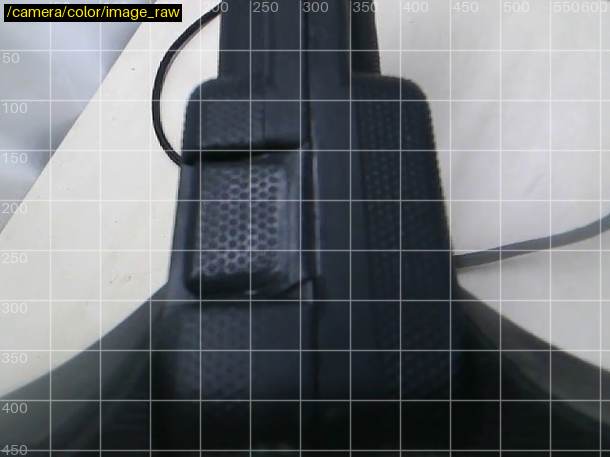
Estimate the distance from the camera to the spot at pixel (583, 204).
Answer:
0.263 m
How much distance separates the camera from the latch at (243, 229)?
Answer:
0.100 m
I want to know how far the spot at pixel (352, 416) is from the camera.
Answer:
0.087 m
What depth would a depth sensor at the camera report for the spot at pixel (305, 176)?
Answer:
0.103 m
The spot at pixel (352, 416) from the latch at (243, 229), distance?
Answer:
0.042 m
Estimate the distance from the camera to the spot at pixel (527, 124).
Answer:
0.295 m
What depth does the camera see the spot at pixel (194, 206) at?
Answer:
0.103 m
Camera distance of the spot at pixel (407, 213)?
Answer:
0.100 m
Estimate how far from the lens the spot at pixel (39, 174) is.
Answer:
0.448 m
